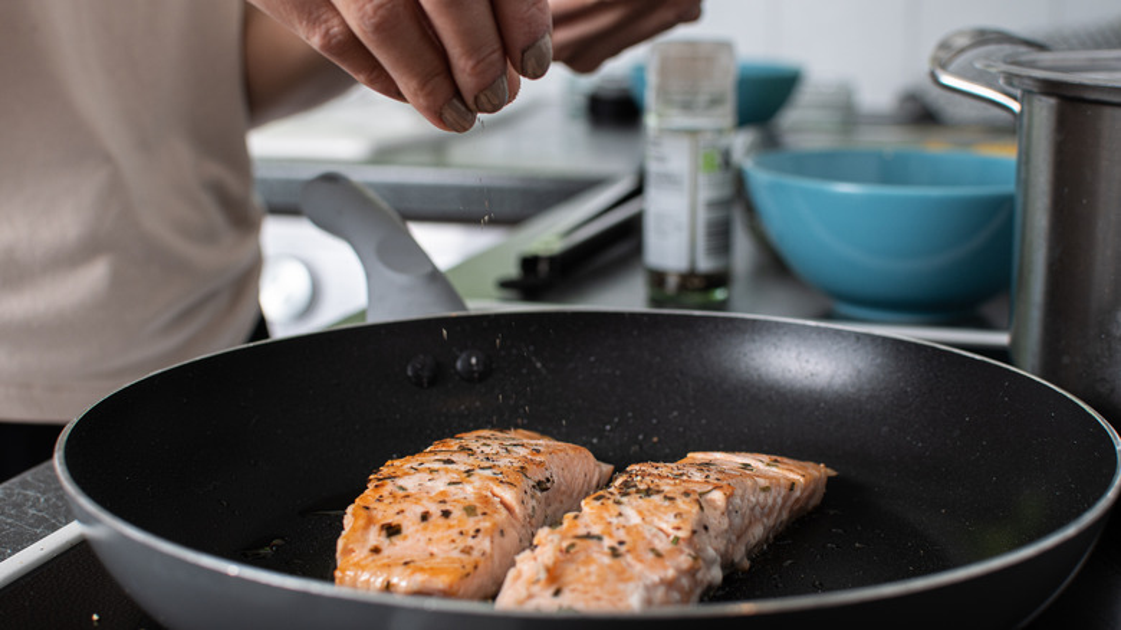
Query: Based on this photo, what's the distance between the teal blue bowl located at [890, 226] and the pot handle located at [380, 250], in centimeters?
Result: 24.8 centimeters or so.
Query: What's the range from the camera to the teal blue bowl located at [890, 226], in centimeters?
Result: Maybe 80.1 centimeters.
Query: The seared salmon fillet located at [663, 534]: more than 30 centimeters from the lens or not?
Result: Yes.
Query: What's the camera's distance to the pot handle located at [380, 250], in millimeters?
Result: About 721 millimeters from the camera.
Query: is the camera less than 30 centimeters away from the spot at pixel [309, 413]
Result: No.
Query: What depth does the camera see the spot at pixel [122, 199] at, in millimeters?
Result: Its depth is about 782 millimeters.
